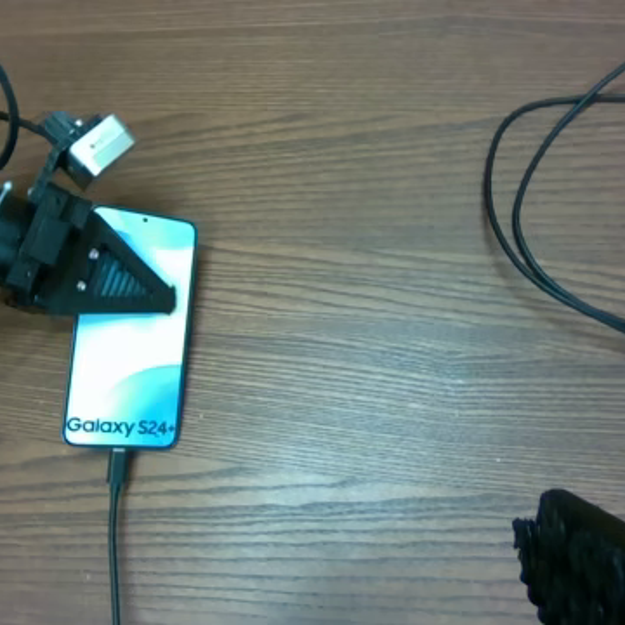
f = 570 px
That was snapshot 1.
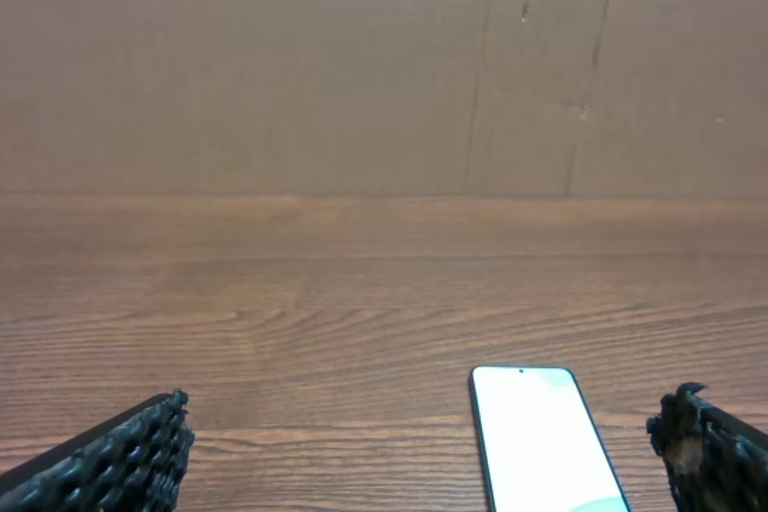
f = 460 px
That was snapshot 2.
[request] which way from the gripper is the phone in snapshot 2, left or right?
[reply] right
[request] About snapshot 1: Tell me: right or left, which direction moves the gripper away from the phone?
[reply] right
